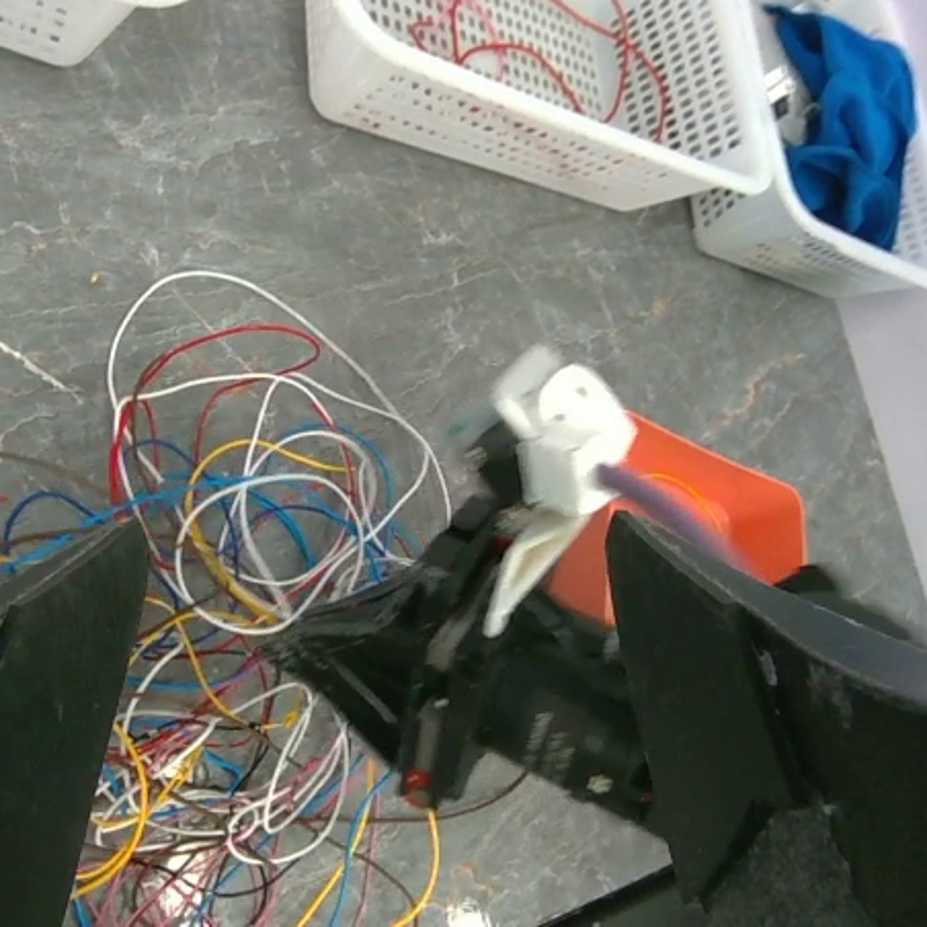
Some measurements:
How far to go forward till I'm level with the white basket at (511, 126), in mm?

364 millimetres

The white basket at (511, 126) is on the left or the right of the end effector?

Right

